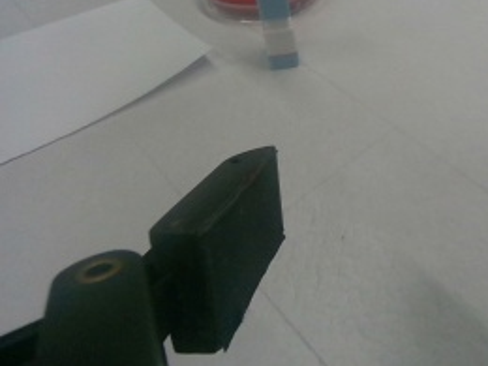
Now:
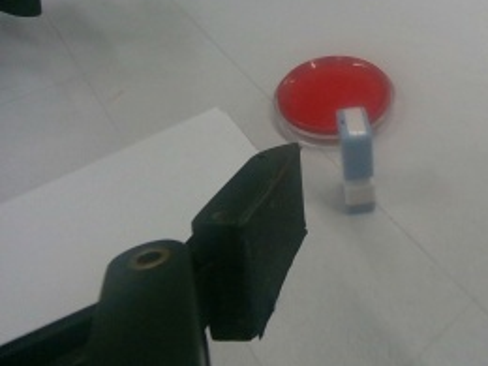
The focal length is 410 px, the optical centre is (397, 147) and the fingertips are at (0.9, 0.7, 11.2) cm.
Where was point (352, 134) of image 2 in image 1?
out of view
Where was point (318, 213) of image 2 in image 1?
[241, 70]
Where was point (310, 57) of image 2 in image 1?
out of view
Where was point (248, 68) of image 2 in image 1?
out of view
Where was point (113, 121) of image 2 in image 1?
[23, 8]
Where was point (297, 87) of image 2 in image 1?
out of view
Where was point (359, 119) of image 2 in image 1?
out of view
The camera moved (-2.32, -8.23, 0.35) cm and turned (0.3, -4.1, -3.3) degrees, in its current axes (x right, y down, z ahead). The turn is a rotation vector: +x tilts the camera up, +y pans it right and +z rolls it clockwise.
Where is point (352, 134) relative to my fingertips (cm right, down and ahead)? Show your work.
Same point in image 1: out of view, so can't triangulate
Estimated depth ≈ 18.5 cm
Right of the camera = (x − centre x) × depth / focal length = (352 − 397) × 18.5 / 410 = -2.0 cm
Down from the camera = (y − centre y) × depth / focal length = (134 − 147) × 18.5 / 410 = -0.6 cm
From the fingertips = (right, down, depth) − fingertips = (-2.0, -0.6, 18.5) − (0.9, 0.7, 11.2) = (-2.9, -1.3, 7.3) cm
Is that point where the fingertips would close? no
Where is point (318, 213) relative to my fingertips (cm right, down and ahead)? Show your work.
Same point in image 1: (241, 70)
Lens distortion: small
With the camera's turn undone = (241, 70) rotated by (-0.3, 4.1, 3.3) degrees = (278, 66)
Shift in y = 66 − 213 = -147 px
Pixels from centre = 66 − 147 = -81 px
Depth = (focal length × move down − pixels from centre × move ahead) / shift = (410 × (-8.23) − (-81) × 0.35) / (-147) = (-3374.3 − (-28.35)) / (-147) = -3345.95 / (-147) = 22.8 cm
Right of the camera = (x − centre x) × depth / focal length = (318 − 397) × 22.8 / 410 = -4.4 cm
Down from the camera = (y − centre y) × depth / focal length = (213 − 147) × 22.8 / 410 = 3.7 cm
From the fingertips = (right, down, depth) − fingertips = (-4.4, 3.7, 22.8) − (0.9, 0.7, 11.2) = (-5.3, 3.0, 11.6) cm
Is that point where the fingertips would close? no
